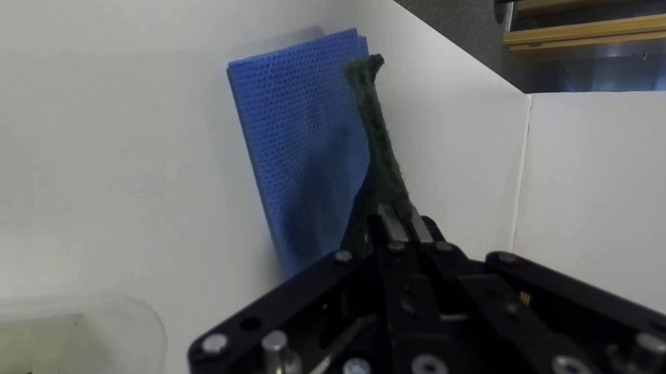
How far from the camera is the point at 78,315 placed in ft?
0.588

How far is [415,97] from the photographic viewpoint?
0.382 metres

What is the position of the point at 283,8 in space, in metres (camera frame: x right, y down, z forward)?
(-0.031, -0.111, 0.246)

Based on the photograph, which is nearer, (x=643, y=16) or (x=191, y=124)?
(x=191, y=124)

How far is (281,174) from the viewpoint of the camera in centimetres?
25.1

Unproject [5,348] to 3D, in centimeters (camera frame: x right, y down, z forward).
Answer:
(-13.2, 6.5, 16.1)

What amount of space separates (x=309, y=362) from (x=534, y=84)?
3383 millimetres

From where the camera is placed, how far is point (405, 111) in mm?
372

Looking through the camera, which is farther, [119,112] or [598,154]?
[598,154]

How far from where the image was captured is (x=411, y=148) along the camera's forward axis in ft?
1.284

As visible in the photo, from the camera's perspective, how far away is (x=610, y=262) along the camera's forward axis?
63.8 cm

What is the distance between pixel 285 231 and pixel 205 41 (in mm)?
121

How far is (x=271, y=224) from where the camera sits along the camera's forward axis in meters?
0.249

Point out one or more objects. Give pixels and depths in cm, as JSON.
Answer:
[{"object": "blue towel", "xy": [303, 140], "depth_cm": 26.3}]

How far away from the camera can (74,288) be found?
17.7cm

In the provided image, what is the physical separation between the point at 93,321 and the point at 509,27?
2.940 m

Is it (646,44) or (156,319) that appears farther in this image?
(646,44)

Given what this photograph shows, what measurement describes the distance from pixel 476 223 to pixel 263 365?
20.76 inches
